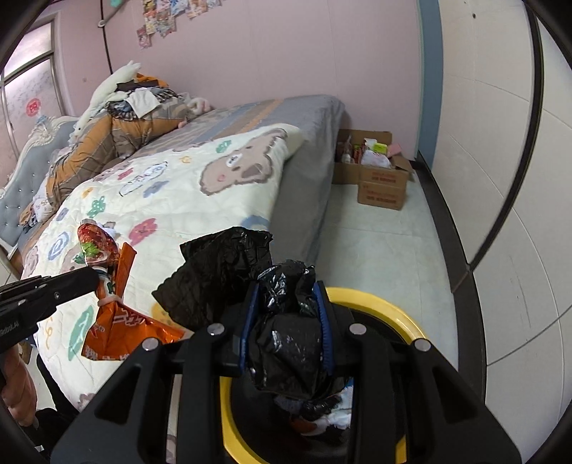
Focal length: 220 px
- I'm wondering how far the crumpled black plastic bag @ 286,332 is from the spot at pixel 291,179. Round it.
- 48 cm
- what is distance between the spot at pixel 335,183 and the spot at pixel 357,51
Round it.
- 98 cm
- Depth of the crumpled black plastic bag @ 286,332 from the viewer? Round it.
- 8 cm
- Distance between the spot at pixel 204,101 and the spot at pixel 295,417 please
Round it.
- 198 cm
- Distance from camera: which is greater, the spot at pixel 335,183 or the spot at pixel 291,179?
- The spot at pixel 335,183
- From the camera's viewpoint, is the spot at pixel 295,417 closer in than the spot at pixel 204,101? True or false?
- True
